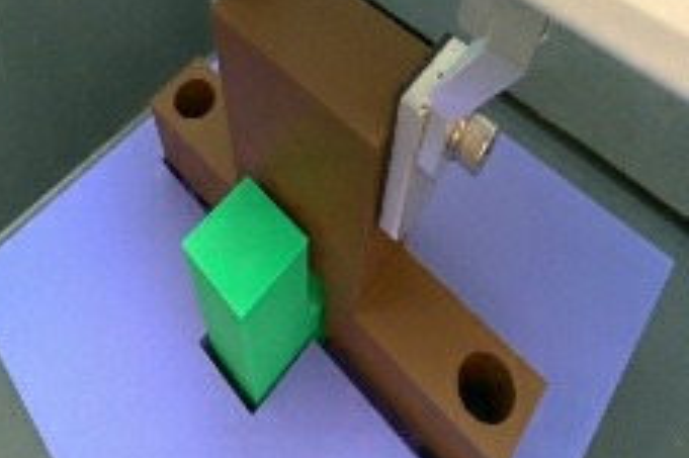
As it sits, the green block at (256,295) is 5.3 cm tall.
